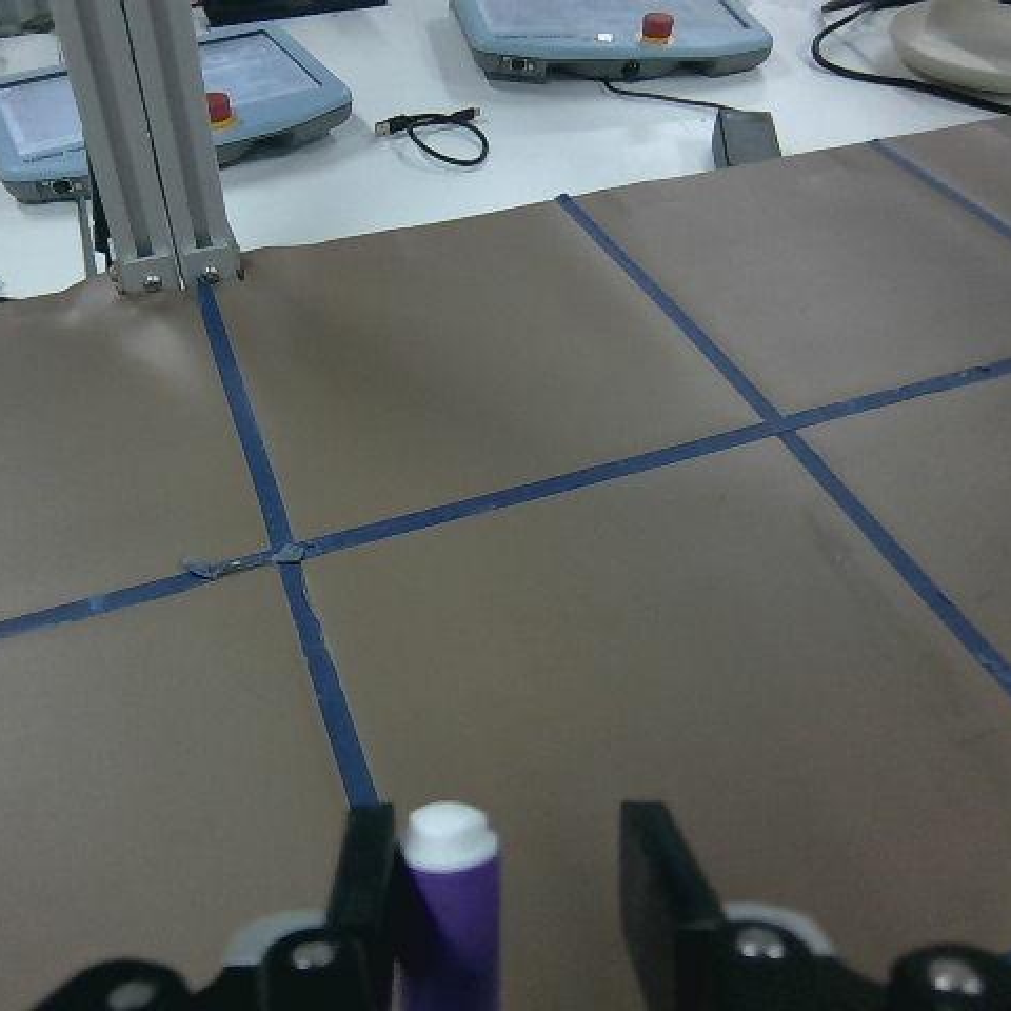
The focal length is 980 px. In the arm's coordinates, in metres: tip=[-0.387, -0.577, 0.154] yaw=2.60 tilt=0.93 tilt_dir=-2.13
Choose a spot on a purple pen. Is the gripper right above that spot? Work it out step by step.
Purple pen: at (449, 902)
Spot straight below the gripper: (507, 859)
Error right in the picture ≈ -0.010 m
Error up in the picture ≈ -0.013 m
Picture right, in the arm's axes = (cos(yaw), sin(yaw)) = (cos(2.60), sin(2.60)) = (-0.857, 0.516)
Picture up, in the arm's axes = (-sin(yaw), cos(yaw)) = (-0.516, -0.857)
Move = error right × picture right + error up × picture up = -0.010 × (-0.857, 0.516) + (-0.013) × (-0.516, -0.857) = (0.015, 0.006) m
New position = tip + move = (-0.387, -0.577) + (0.015, 0.006) = (-0.372, -0.571) m
Length of the move = √(0.015² + 0.006²) = 0.016 m
Lined up (within 0.02 m)? 0.016 < 0.02, so yes
